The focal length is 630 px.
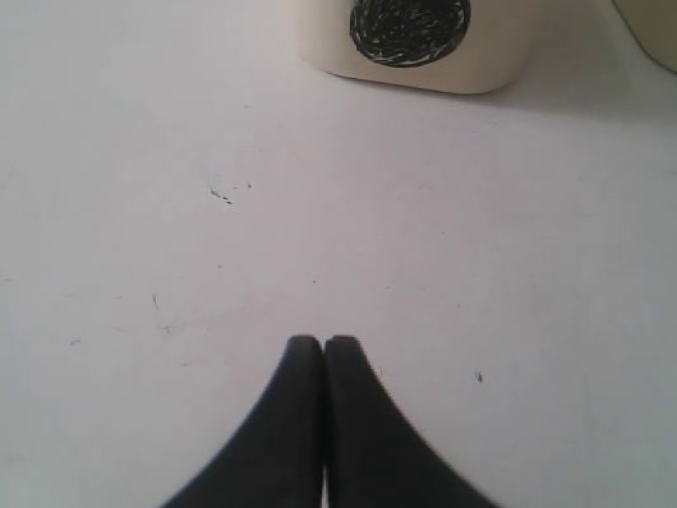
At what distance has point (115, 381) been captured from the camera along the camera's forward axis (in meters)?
0.212

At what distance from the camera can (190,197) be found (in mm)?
262

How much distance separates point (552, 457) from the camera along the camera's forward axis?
21.0cm

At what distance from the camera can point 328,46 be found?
29.5 cm

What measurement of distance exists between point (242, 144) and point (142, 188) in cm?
4.9

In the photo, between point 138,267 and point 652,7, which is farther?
point 652,7

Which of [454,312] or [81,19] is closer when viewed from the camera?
[454,312]

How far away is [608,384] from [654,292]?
4.9 centimetres

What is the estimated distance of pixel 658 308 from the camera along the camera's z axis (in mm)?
248

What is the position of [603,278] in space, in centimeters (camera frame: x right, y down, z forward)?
(10.4, 0.9, 25.5)

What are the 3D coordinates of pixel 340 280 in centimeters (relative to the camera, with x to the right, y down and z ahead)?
(0.1, 1.0, 24.3)

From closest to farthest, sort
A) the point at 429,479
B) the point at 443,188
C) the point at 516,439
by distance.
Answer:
the point at 429,479, the point at 516,439, the point at 443,188

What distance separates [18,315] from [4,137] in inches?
3.79

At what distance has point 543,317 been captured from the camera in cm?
24.2

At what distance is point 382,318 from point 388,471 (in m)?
0.160

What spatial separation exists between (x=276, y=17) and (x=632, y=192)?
20.6cm

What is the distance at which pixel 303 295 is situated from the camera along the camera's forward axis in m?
0.238

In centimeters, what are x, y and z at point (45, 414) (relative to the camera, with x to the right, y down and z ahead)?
(-9.4, 5.1, 20.3)

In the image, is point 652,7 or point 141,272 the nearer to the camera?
point 141,272

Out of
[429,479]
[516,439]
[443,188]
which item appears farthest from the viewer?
[443,188]

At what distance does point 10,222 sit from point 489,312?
0.624 feet

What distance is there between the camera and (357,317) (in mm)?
234

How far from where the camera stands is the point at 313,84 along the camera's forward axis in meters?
0.313
